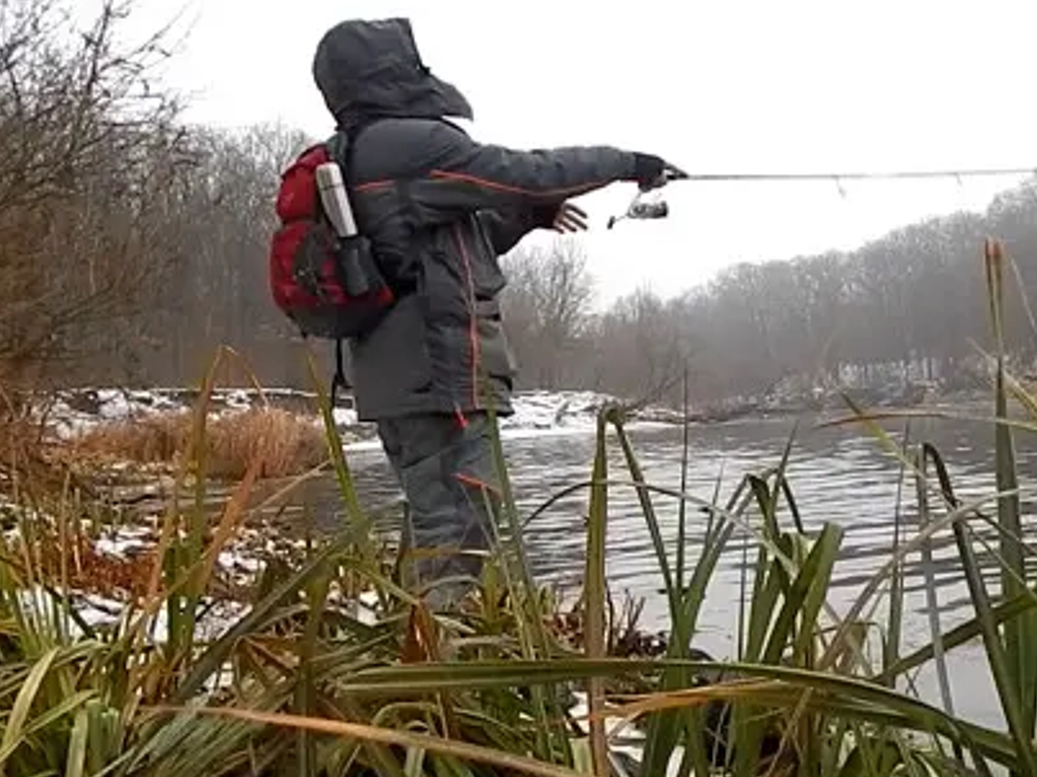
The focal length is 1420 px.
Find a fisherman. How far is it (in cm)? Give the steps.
Pixel: (441, 276)
Opposite edges: (410, 24), (451, 600)
Size in pixels = √((451 − 410)² + (600 − 24)²) = 577 px
Actual size ≈ 154.7 cm
Depth = focal length × actual size / size in pixels = 1420 × 154.7 / 577 = 380.7 cm
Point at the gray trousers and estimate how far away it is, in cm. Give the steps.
Pixel: (443, 497)
Opposite edges: (436, 415), (451, 603)
Size in pixels = √((451 − 436)² + (603 − 415)²) = 189 px
Actual size ≈ 50.8 cm
Depth = focal length × actual size / size in pixels = 1420 × 50.8 / 189 = 381.7 cm
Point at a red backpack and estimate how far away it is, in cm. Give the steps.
Pixel: (322, 261)
Opposite edges: (292, 163), (348, 338)
Size in pixels = √((348 − 292)² + (338 − 163)²) = 184 px
Actual size ≈ 48.6 cm
Depth = focal length × actual size / size in pixels = 1420 × 48.6 / 184 = 375.1 cm
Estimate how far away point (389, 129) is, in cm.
378.8
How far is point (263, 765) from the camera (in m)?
1.506
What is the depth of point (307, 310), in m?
3.742
